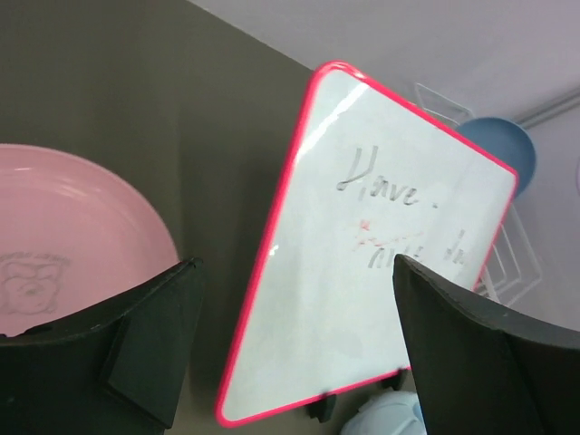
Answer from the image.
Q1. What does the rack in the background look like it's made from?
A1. White wire, perhaps coated metal

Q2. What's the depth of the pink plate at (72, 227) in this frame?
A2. 27.0 centimeters

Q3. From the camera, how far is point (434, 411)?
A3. 10.2 centimeters

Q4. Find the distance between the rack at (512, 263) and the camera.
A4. 84.2 centimeters

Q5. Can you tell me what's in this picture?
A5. A whiteboard with a bright pink-red border and some handwriting stands on a dark surface beside a round pink plate, with a white rack and a blue round item behind it and black gripper fingers in front.

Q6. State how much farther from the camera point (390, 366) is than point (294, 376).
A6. 11.4 centimeters

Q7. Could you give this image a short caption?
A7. Handwritten whiteboard beside a pink plate

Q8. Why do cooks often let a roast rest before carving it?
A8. So it keeps more juices

